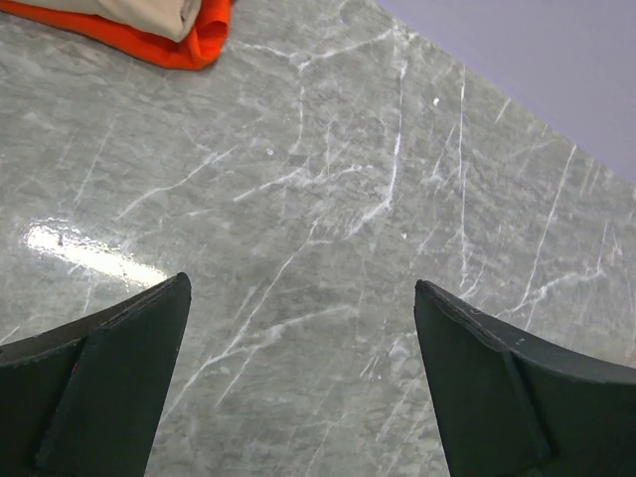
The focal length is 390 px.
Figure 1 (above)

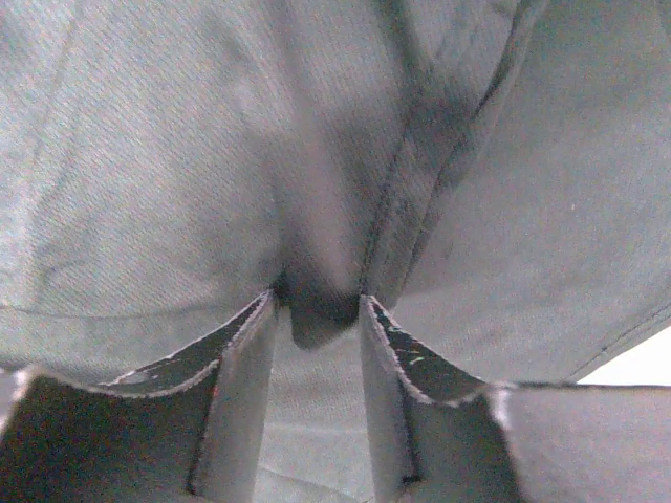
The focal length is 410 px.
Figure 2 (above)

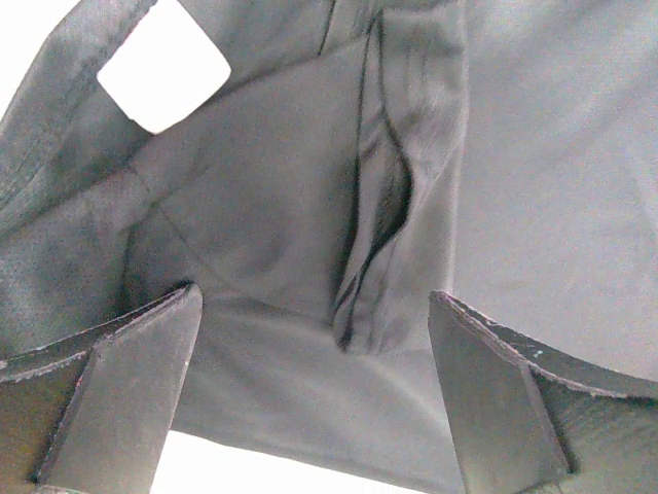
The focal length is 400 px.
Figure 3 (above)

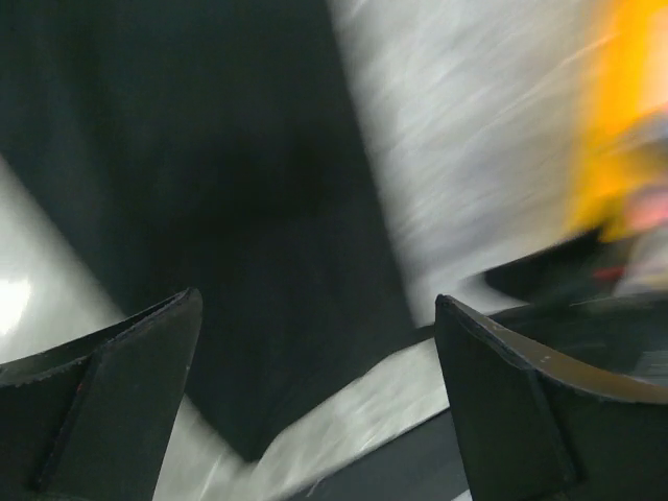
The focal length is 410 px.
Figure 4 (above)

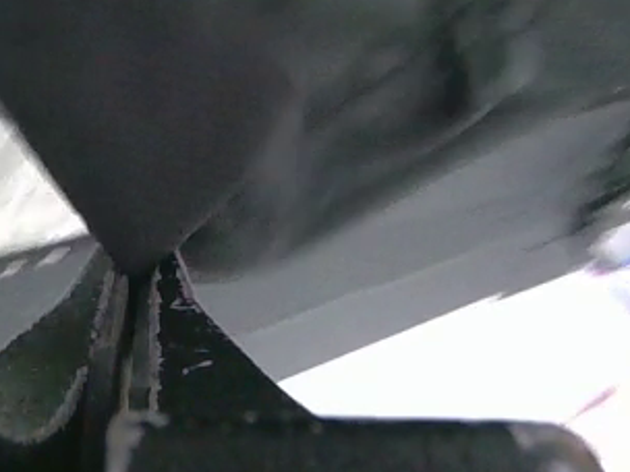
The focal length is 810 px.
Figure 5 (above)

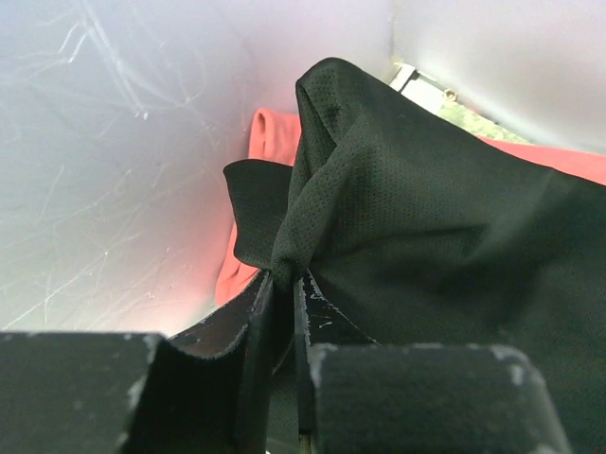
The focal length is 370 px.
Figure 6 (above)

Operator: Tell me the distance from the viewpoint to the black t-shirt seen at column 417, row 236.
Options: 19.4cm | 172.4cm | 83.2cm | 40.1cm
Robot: 19.4cm
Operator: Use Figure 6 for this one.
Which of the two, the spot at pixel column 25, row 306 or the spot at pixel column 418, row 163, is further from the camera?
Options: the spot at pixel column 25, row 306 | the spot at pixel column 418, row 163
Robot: the spot at pixel column 418, row 163
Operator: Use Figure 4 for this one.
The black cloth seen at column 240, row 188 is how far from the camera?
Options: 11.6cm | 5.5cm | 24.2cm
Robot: 24.2cm
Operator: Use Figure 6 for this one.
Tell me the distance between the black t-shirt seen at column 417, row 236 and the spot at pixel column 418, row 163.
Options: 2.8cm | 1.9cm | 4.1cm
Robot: 4.1cm
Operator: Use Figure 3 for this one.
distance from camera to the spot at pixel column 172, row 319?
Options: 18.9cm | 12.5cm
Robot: 12.5cm
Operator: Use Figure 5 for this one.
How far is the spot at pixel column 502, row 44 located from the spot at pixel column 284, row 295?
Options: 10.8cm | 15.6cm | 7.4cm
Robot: 10.8cm
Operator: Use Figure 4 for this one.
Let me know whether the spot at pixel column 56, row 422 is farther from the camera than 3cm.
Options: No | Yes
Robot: Yes
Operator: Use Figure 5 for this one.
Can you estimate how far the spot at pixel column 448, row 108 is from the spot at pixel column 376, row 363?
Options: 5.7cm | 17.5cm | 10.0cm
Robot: 17.5cm
